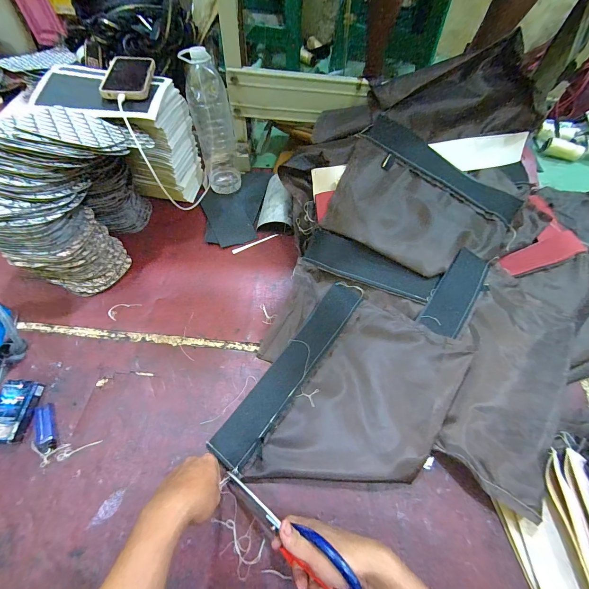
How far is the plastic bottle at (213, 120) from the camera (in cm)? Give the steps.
Edge pixels: (194, 46), (227, 195)
Real size ≈ 36.2 cm
Size in pixels = √((227 − 194)² + (195 − 46)²) = 153 px
Focal length ≈ 280 px
Depth = focal length × real size ÷ size in pixels = 280 × 36.2 ÷ 153 = 66.2 cm
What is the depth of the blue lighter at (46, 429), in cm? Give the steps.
Edge pixels: (44, 404), (45, 455)
Real size ≈ 8.4 cm
Size in pixels = √((45 − 44)² + (455 − 404)²) = 51 px
Depth = focal length × real size ÷ size in pixels = 280 × 8.4 ÷ 51 = 46.1 cm
